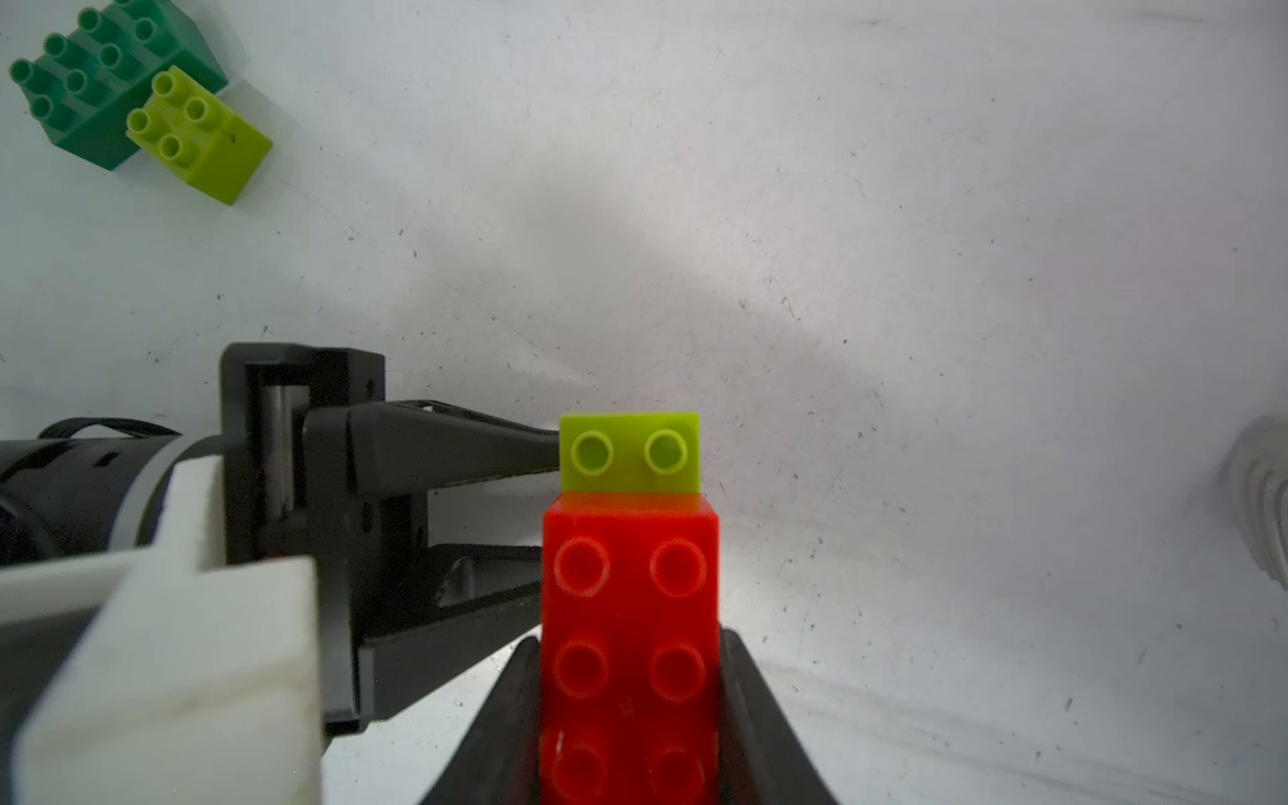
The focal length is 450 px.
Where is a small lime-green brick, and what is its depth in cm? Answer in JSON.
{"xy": [185, 127], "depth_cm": 17.4}
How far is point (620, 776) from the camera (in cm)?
8.0
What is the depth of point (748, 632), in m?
0.18
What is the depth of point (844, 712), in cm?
17.5
